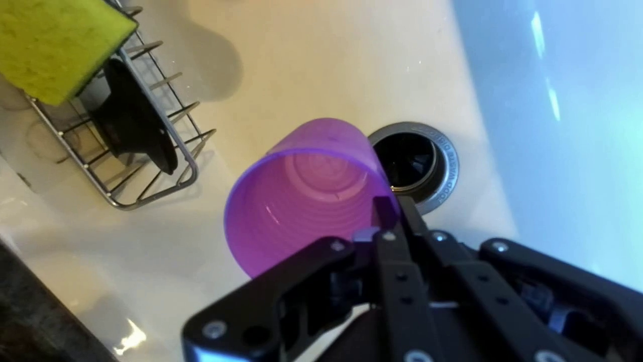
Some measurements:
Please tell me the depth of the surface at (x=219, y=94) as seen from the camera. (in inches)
about 14.4 in
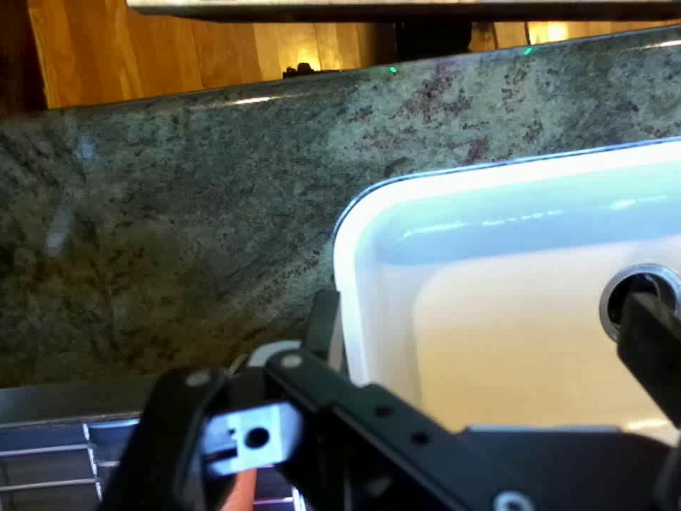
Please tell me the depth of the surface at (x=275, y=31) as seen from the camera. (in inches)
about 51.8 in
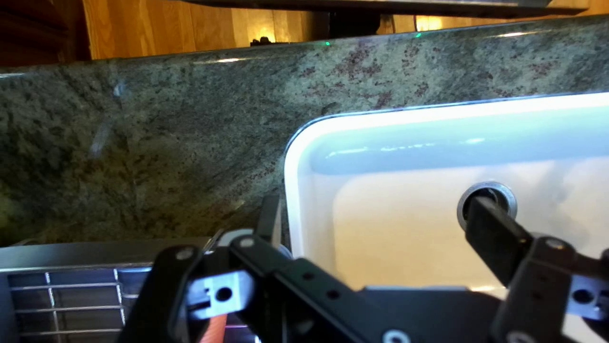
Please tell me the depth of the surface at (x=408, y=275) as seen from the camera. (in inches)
about 27.3 in
